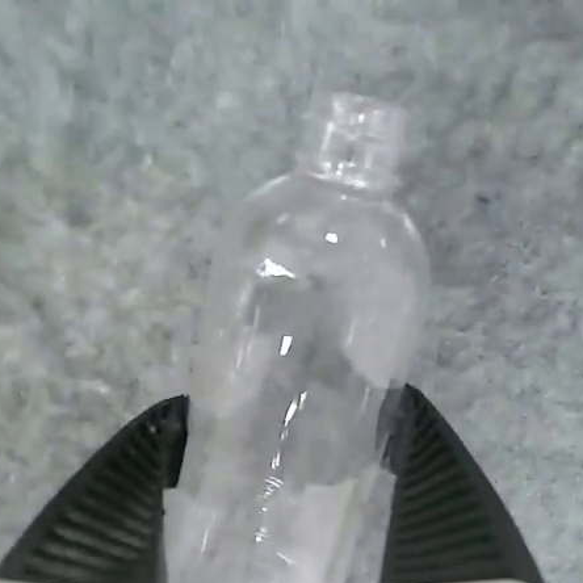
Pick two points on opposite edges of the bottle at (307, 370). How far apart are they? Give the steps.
Actual size ≈ 4.6 cm
Edge pixels: (198, 349), (394, 387)
Apparent size = sqrt((394 - 198)^2 + (387 - 349)^2) = 200 px
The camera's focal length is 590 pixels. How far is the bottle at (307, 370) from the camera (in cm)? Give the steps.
Depth = focal length * actual size / apparent size = 590 * 4.6 / 200 = 13.6 cm
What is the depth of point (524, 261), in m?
0.144
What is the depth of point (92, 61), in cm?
12.1
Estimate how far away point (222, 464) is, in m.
0.140
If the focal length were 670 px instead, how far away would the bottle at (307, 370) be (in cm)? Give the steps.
Depth = focal length * actual size / apparent size = 670 * 4.6 / 200 = 15.4 cm
